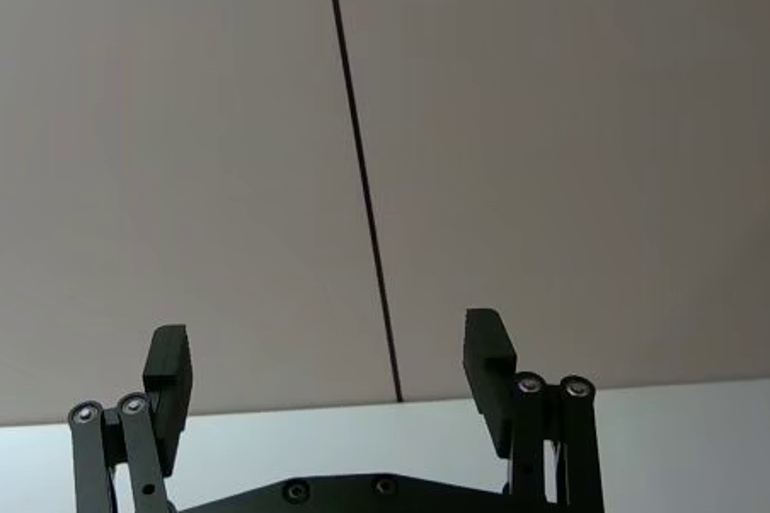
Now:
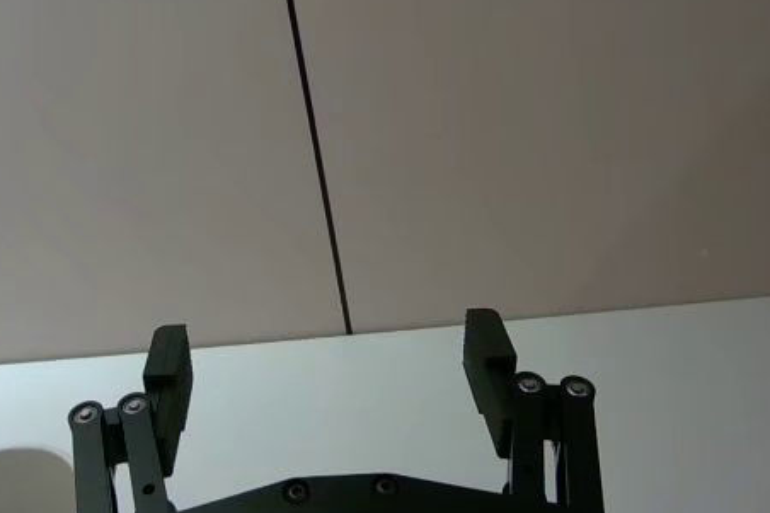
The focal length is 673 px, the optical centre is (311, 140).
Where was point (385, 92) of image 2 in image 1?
[441, 156]
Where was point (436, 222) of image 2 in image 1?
[491, 288]
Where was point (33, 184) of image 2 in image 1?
[84, 242]
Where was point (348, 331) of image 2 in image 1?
[398, 399]
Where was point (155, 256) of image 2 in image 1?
[203, 316]
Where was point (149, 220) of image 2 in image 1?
[198, 280]
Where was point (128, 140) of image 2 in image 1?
[180, 200]
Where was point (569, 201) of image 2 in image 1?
[630, 269]
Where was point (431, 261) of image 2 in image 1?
hidden
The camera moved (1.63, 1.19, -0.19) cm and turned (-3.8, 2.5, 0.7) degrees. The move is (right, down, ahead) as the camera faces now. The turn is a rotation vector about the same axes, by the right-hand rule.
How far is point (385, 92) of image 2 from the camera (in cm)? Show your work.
In image 1: (441, 156)
Lens distortion: small
Without the rotation = (441, 156) rotated by (3.8, -2.5, -0.7) degrees = (411, 110)
Disparity in x = 411 - 385 = 26 px
Pixels from centre = 411 - 311 = 100 px
Depth = (focal length * move right - pixels from centre * move ahead) / disparity = (673 * 1.63 - 100 * (-0.19)) / 26 = (1096.99 - (-19)) / 26 = 1115.99 / 26 = 42.9 cm
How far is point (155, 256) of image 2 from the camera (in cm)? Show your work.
In image 1: (203, 316)
Lens distortion: small
Without the rotation = (203, 316) rotated by (3.8, -2.5, -0.7) degrees = (176, 272)
Disparity in x = 176 - 155 = 21 px
Pixels from centre = 176 - 311 = -135 px
Depth = (focal length * move right - pixels from centre * move ahead) / disparity = (673 * 1.63 - (-135) * (-0.19)) / 21 = (1096.99 - 25.65) / 21 = 1071.34 / 21 = 51.0 cm
